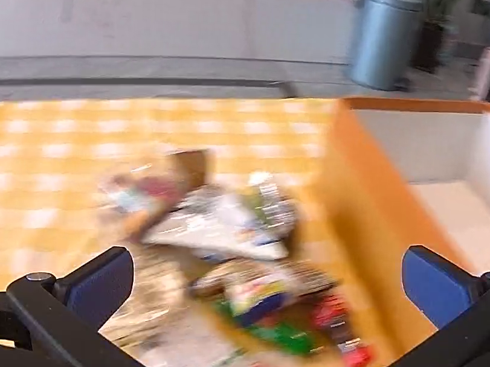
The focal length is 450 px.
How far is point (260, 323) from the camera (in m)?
0.30
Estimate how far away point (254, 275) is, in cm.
31.2
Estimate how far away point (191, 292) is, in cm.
32.6
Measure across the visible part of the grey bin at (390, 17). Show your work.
Real span ≈ 24.4 cm
Opposite edges: (354, 32), (415, 42)
Apparent span = sqrt((415 - 354)^2 + (42 - 32)^2) = 62 px
